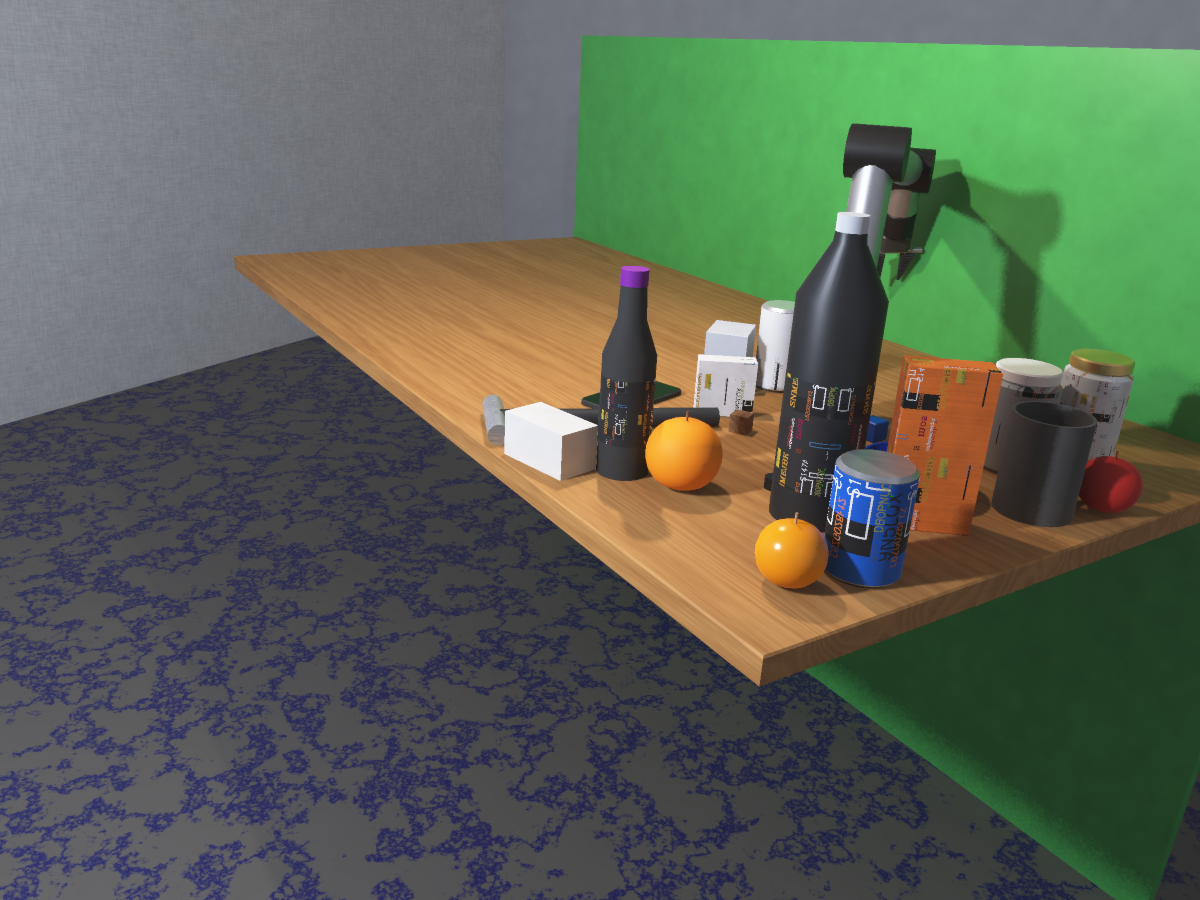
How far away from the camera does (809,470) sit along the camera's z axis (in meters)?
0.971

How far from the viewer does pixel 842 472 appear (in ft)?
2.853

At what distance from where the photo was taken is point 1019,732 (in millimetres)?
1618

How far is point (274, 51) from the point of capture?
3.669 metres

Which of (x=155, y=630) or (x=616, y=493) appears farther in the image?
(x=155, y=630)

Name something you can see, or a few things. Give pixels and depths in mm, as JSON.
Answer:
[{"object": "block", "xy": [877, 429], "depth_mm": 1235}, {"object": "box", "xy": [726, 383], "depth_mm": 1287}]

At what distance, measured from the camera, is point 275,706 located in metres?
1.850

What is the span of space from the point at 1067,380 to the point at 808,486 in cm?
41.0

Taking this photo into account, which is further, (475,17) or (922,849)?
(475,17)

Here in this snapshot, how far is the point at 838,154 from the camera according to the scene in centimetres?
174.8

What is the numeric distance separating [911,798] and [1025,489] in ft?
2.909

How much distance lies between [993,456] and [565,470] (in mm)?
509

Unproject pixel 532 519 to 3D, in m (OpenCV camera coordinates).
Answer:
(-0.183, 0.188, 2.648)

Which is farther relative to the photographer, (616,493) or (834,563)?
(616,493)

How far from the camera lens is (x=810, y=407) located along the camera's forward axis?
950mm

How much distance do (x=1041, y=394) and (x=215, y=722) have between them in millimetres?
1499

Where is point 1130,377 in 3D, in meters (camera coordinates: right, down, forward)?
(0.617, -0.084, 1.138)

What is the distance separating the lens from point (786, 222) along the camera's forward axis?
1.886 metres
